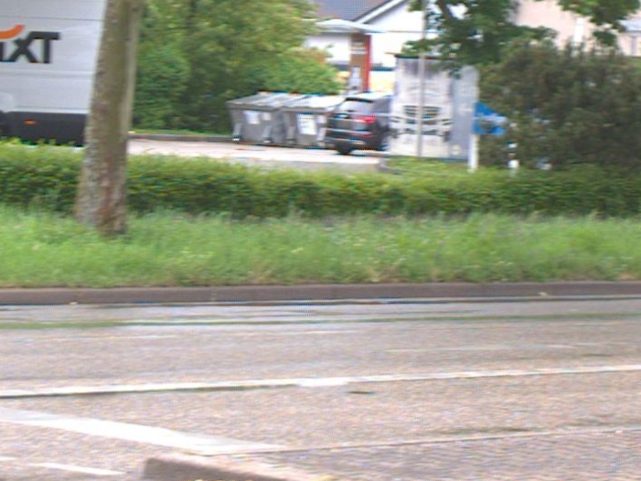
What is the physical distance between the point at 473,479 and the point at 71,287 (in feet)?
44.0

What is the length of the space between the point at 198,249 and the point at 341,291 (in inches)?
53.4

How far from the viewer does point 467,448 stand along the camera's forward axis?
547 inches

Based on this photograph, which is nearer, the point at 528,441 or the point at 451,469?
the point at 451,469

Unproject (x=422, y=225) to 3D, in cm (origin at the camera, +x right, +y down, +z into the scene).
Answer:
(106, -15, 3274)

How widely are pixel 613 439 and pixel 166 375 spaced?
186 inches

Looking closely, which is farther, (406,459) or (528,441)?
(528,441)

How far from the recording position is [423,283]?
2890cm

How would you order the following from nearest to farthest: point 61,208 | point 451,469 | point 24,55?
1. point 451,469
2. point 61,208
3. point 24,55

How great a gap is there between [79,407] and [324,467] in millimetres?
3380

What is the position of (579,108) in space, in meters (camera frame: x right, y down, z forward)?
(3.28, -1.67, 40.00)

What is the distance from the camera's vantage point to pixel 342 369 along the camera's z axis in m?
19.2

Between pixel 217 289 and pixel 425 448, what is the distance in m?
13.5

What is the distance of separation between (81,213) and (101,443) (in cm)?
1444

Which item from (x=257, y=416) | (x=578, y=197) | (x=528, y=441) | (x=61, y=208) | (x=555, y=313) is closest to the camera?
(x=528, y=441)

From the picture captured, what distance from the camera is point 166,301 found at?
2580cm

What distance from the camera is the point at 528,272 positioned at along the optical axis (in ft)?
99.0

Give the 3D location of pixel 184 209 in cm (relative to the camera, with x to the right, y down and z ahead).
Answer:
(-132, -29, 3040)

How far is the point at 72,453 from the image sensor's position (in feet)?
45.6

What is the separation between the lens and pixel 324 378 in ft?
60.5

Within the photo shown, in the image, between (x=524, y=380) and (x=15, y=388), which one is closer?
(x=15, y=388)

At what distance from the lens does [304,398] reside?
56.4 feet

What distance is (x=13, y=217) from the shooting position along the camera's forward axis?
28.1 meters
